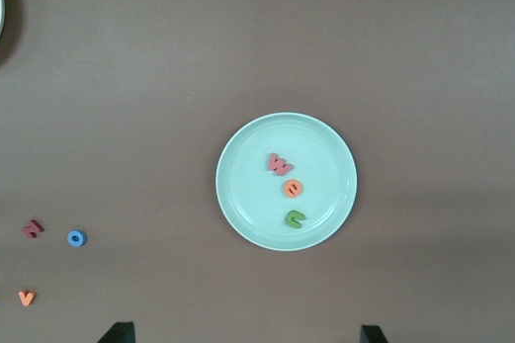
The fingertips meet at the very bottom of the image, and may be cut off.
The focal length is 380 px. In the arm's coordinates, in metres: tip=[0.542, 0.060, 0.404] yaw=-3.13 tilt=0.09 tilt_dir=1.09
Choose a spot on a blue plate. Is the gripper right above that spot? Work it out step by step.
Blue plate: pixel (255, 203)
Spot straight below the gripper: (277, 182)
Gap right in the picture: about -0.032 m
Gap up in the picture: about -0.031 m
Picture right, in the arm's axes = (cos(yaw), sin(yaw)) = (cos(-3.13), sin(-3.13)) = (-1.000, -0.012)
Picture up, in the arm's axes = (-sin(yaw), cos(yaw)) = (0.012, -1.000)
Move = gap right * picture right + gap up * picture up = -0.032 * (-1.000, -0.012) + (-0.031) * (0.012, -1.000) = (0.032, 0.031) m
New position = tip + move = (0.542, 0.060) + (0.032, 0.031) = (0.574, 0.091) m
Length of the move = sqrt(0.032^2 + 0.031^2) = 0.045 m
Lined up (within 0.02 m)? 0.045 >= 0.02, so no
